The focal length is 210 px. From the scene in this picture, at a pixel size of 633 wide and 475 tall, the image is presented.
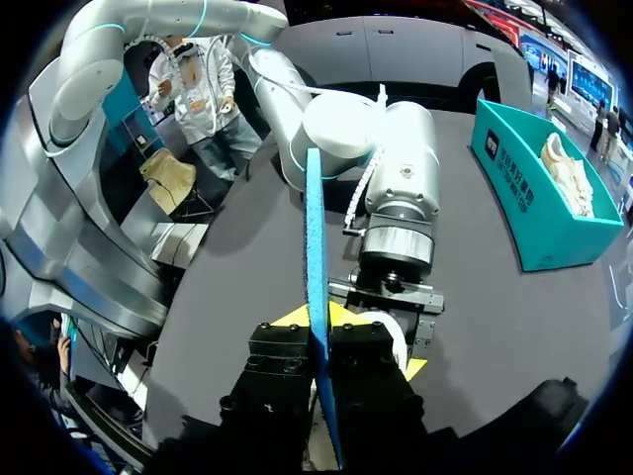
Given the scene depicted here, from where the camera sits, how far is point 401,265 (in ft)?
0.530

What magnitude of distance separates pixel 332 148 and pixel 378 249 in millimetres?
140

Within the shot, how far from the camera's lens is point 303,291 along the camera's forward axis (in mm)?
290

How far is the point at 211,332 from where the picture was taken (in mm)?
271

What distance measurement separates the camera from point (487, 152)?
0.335 m

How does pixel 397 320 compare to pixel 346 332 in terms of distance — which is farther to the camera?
pixel 397 320

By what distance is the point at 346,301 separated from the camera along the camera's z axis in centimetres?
22.4

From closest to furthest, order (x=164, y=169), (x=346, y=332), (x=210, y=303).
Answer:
(x=346, y=332) < (x=210, y=303) < (x=164, y=169)

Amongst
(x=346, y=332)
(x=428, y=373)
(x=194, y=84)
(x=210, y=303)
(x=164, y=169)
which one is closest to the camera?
(x=346, y=332)

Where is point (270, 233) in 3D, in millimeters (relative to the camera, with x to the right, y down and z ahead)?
(-92, 9, 375)

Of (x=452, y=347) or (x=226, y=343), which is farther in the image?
(x=226, y=343)

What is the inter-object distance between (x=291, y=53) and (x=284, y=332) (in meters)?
2.562

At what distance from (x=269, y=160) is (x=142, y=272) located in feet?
1.845

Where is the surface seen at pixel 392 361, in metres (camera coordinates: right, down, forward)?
(0.028, 0.053, 0.067)

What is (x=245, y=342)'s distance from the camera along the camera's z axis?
0.255m

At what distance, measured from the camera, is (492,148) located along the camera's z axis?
0.310 meters

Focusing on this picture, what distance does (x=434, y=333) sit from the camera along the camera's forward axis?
21.3cm

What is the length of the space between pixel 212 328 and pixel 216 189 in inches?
82.10

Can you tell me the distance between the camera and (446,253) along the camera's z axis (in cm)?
27.6

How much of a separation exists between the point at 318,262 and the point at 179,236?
950 millimetres

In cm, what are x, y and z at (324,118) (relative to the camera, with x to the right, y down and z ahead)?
(0.5, -13.4, 23.2)

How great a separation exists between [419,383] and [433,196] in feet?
0.740

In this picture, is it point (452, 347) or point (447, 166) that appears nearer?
point (452, 347)
